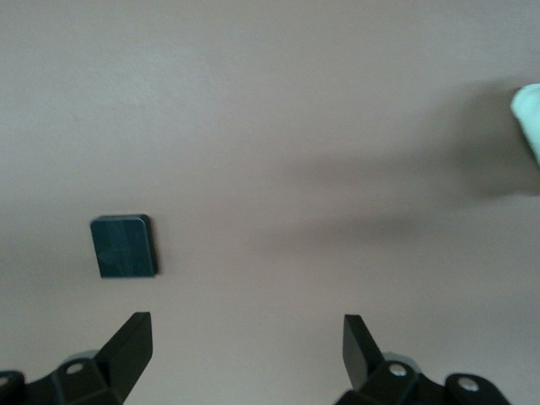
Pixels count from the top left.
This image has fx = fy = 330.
With respect to the gripper tips, the lateral displacement of the green plush toy at (526, 103) is 27.8 cm to the right.
For pointing at the green plush toy at (526, 103), the required shift in the wrist image is up.
Counting only the direction the gripper points, the green plush toy at (526, 103) is ahead of the jaw tips by 19.0 cm.
